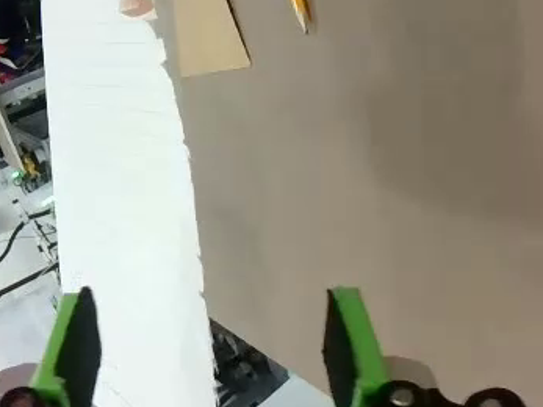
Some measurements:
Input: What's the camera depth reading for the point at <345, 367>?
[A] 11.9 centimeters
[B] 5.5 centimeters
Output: [A] 11.9 centimeters
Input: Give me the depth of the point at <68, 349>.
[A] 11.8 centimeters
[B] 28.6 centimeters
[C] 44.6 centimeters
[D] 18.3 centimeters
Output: [A] 11.8 centimeters
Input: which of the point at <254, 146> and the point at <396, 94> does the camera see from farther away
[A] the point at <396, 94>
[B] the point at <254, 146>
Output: [B] the point at <254, 146>
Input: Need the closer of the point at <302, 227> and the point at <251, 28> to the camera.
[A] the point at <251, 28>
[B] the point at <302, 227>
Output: [A] the point at <251, 28>
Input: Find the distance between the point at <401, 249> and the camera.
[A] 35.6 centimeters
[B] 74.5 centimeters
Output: [A] 35.6 centimeters
